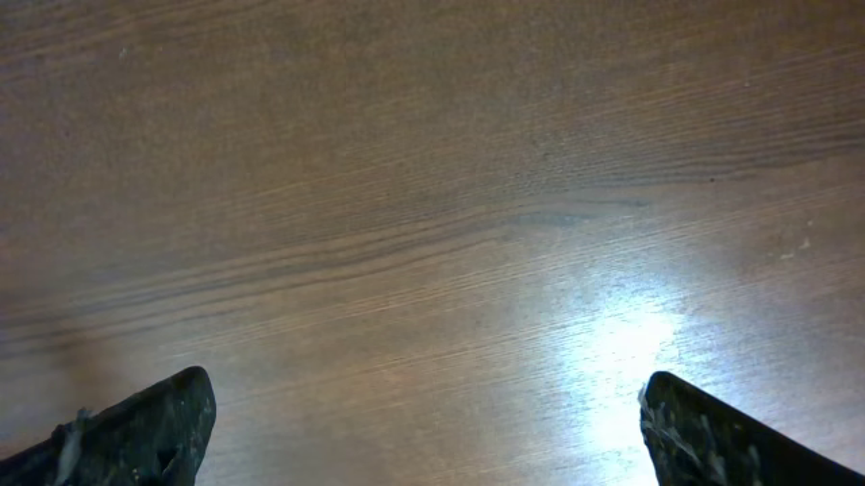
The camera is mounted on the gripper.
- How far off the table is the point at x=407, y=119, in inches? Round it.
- 0 inches
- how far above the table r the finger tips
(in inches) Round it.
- 8 inches
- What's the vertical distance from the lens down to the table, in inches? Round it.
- 11 inches
